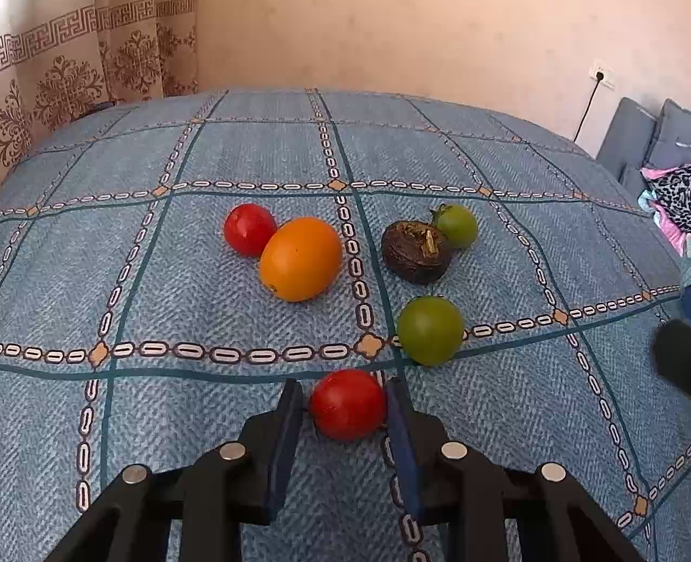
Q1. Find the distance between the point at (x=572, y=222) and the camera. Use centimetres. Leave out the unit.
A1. 24.6

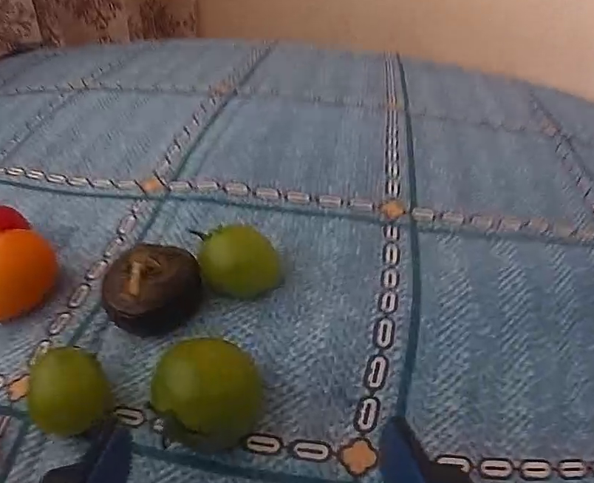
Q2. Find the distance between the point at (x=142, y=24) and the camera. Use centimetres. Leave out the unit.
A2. 93.6

